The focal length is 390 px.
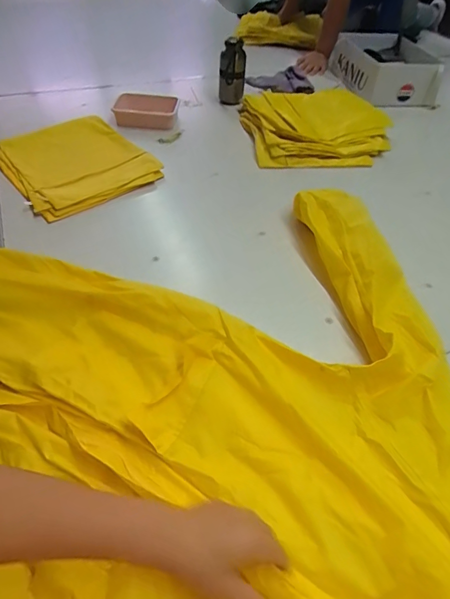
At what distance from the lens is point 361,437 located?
0.493 meters

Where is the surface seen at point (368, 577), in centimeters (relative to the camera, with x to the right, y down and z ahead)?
(14.2, 27.4, 38.5)

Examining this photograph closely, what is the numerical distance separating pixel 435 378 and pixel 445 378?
0.044 feet

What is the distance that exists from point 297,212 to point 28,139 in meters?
0.662

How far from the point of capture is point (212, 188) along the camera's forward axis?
0.892 metres

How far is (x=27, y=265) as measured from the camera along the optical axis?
61.9 centimetres

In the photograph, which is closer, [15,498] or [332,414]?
[15,498]

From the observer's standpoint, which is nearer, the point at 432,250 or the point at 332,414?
the point at 332,414

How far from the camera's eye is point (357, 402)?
20.46 inches

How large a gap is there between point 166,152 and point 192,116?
0.258 meters

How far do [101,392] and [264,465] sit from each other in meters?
0.231

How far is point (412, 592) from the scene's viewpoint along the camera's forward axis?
0.373 meters

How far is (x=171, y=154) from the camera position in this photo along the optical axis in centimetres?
97.8

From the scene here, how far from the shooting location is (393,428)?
50.0 centimetres

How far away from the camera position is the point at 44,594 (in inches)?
14.16

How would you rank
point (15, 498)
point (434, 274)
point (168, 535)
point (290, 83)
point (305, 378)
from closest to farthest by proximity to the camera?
point (15, 498) < point (168, 535) < point (305, 378) < point (434, 274) < point (290, 83)

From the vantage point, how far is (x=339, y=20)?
1455 mm

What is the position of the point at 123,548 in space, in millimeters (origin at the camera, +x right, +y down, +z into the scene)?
(-81, 198, 311)

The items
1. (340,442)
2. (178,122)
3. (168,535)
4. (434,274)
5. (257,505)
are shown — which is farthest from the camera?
(178,122)

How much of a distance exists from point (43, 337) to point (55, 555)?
336 millimetres

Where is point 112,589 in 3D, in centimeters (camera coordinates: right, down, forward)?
(-10.1, 26.2, 35.3)

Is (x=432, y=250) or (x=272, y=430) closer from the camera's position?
(x=272, y=430)

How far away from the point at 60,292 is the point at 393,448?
0.519 metres
